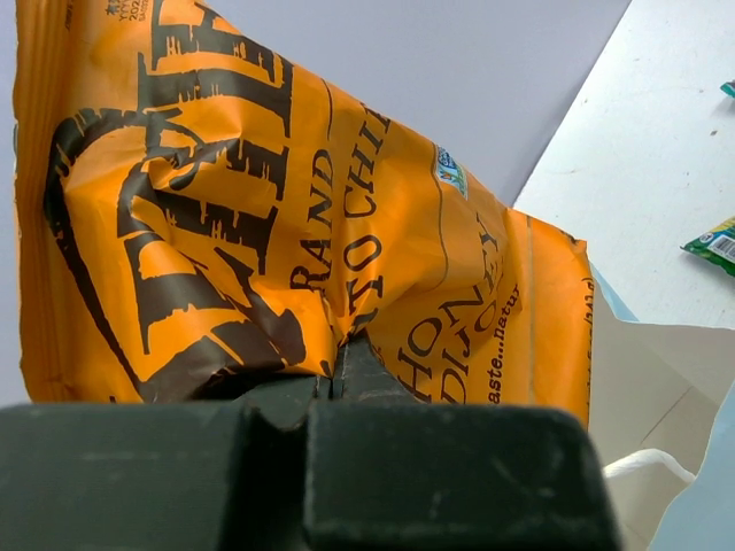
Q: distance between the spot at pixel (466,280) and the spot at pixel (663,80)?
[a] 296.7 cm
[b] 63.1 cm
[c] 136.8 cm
b
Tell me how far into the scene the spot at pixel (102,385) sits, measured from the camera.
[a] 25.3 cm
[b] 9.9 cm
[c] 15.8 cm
b
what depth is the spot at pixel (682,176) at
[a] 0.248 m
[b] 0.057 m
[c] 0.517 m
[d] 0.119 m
c
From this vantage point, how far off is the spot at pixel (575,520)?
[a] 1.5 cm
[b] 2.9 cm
b
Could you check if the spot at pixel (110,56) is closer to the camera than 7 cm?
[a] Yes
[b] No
b
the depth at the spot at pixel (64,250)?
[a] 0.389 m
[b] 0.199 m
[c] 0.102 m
c
